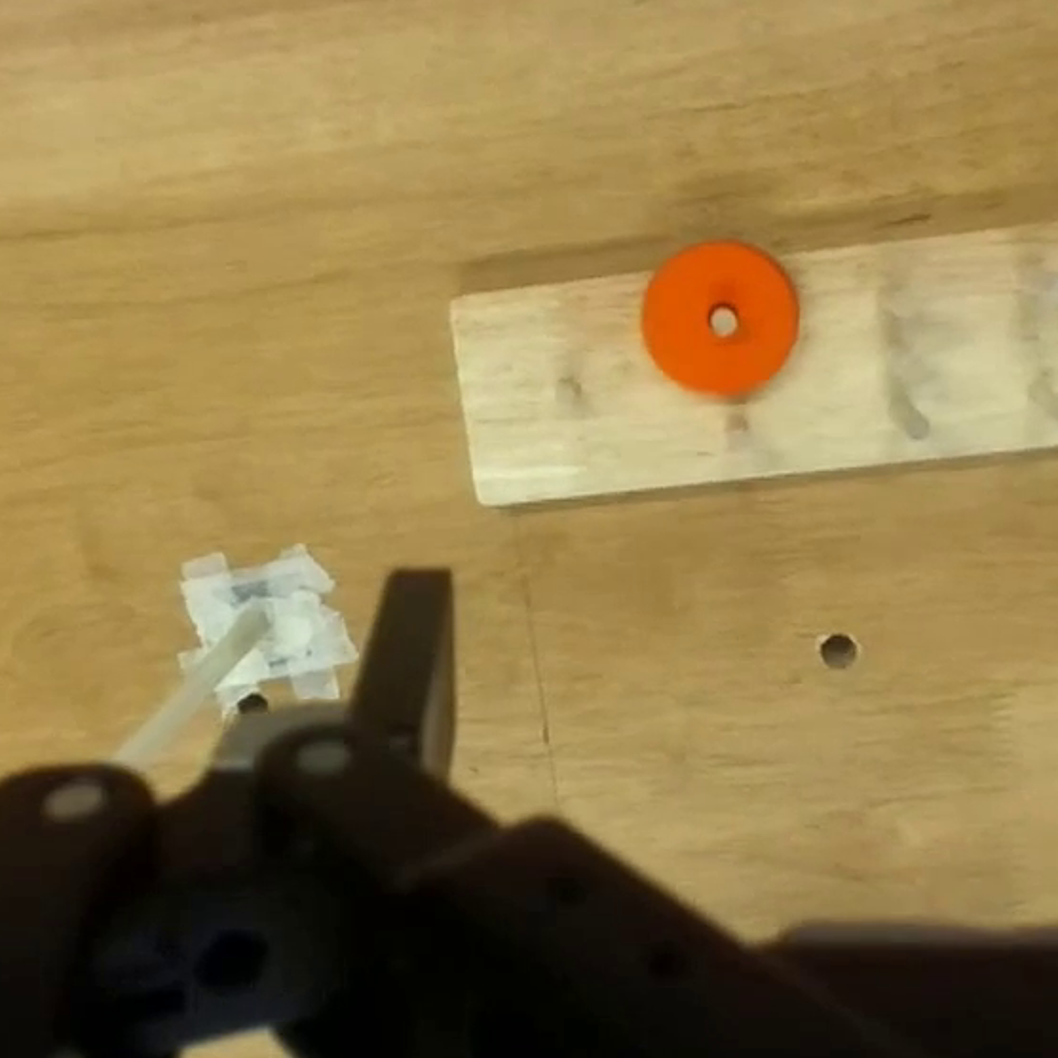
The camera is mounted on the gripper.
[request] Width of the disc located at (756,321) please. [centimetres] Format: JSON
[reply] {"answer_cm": 3.8}
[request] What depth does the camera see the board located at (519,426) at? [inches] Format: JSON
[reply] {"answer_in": 13.9}
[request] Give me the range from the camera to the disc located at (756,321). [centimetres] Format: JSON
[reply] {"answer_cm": 33.4}
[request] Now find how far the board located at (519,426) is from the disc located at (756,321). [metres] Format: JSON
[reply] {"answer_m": 0.065}
